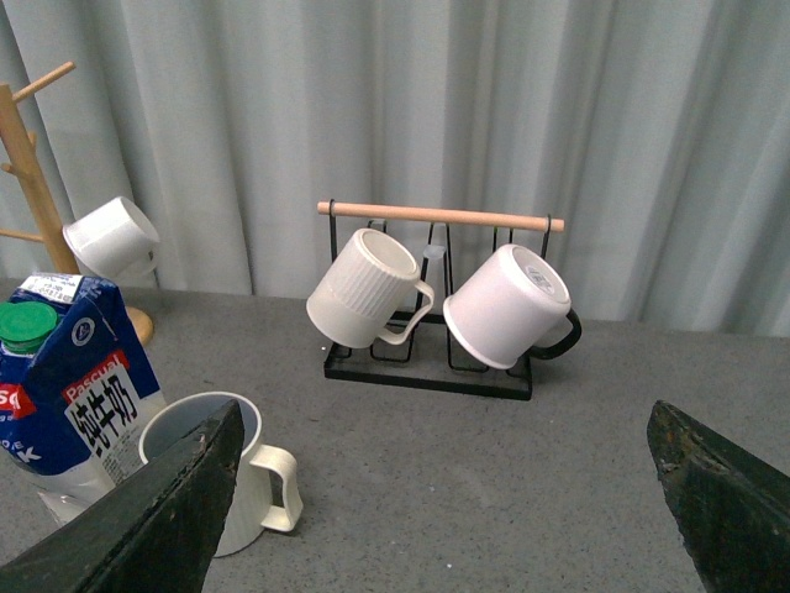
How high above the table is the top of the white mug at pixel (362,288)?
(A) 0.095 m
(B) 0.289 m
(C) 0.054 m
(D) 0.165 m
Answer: (D) 0.165 m
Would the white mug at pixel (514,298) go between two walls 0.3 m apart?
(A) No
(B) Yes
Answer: (B) Yes
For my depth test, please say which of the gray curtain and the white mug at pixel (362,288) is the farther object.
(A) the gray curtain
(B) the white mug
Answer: (A) the gray curtain
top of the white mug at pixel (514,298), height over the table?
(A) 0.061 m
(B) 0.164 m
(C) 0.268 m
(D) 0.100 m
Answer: (B) 0.164 m
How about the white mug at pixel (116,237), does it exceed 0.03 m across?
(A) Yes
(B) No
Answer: (A) Yes
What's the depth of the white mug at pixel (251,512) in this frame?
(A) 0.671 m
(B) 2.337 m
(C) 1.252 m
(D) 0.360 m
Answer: (D) 0.360 m
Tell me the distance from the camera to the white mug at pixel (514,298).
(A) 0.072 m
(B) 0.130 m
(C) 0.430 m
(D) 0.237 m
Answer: (C) 0.430 m
